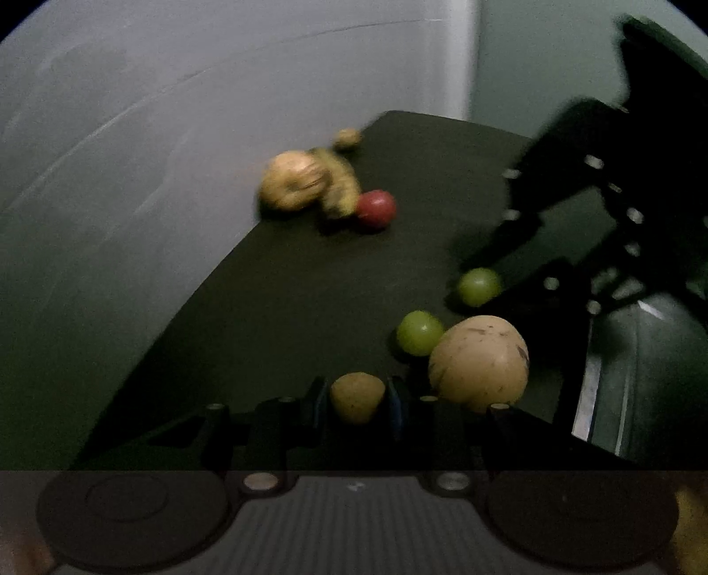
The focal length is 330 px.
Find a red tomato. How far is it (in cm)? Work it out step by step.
Position in the image: (377, 206)
Edges: (356, 209), (396, 209)
Size in pixels = 396 − 356 = 40 px
Actual size ≈ 3.4 cm
Depth = focal length × actual size / size in pixels = 330 × 3.4 / 40 = 28.1 cm
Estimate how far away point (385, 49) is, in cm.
41.1
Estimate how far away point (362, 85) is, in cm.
39.4
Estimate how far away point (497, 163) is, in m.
0.342
